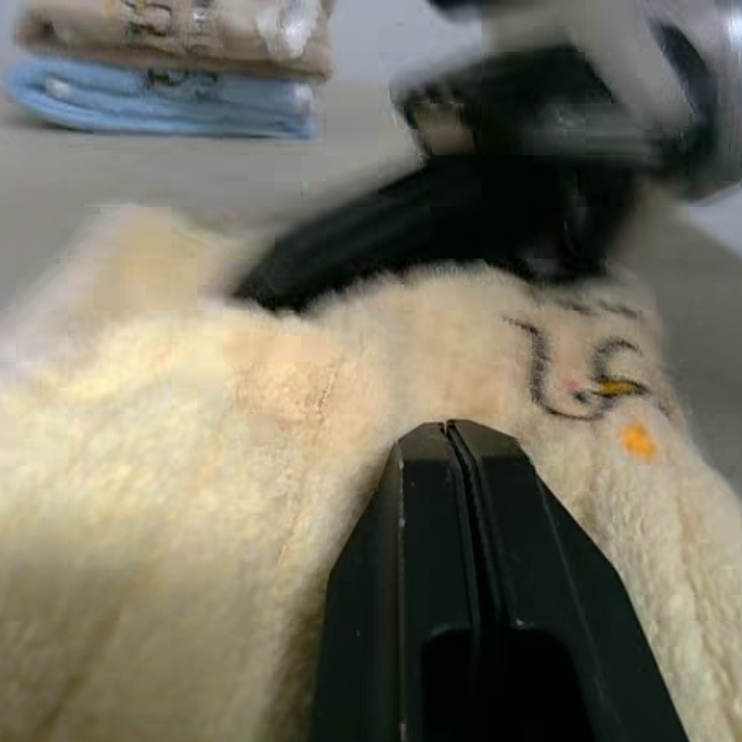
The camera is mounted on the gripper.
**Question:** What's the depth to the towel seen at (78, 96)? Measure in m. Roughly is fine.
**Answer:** around 0.32 m

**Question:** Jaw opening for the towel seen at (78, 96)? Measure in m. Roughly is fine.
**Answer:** around 0.03 m

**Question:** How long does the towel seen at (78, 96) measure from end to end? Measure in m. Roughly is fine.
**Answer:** around 0.16 m

